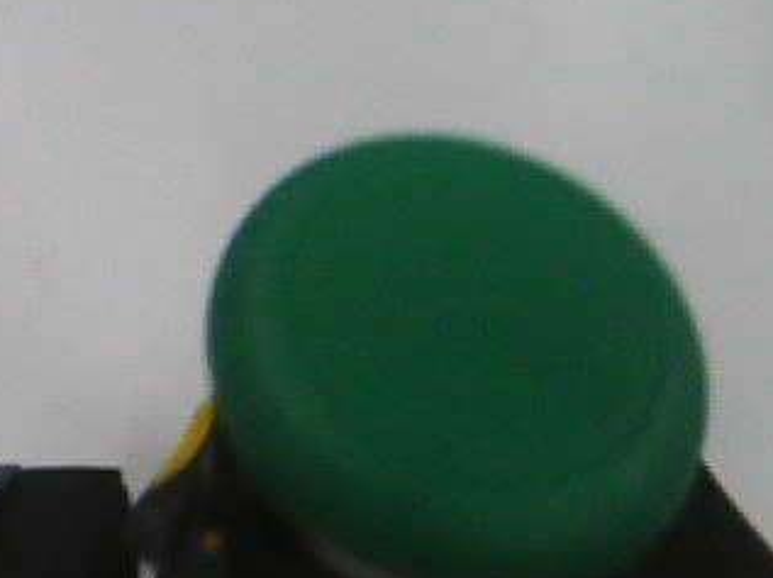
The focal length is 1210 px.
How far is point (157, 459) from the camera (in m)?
0.159
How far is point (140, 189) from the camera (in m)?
0.188
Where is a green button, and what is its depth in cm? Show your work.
Location: (457, 362)
Opposite edges: (216, 285), (697, 445)
Size in the image = √((697 − 216)² + (445 − 285)²) = 507 px
Actual size ≈ 3.5 cm
Distance from the camera = focal length × actual size / size in the image = 1210 × 3.5 / 507 = 8.4 cm
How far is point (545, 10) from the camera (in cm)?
24.0
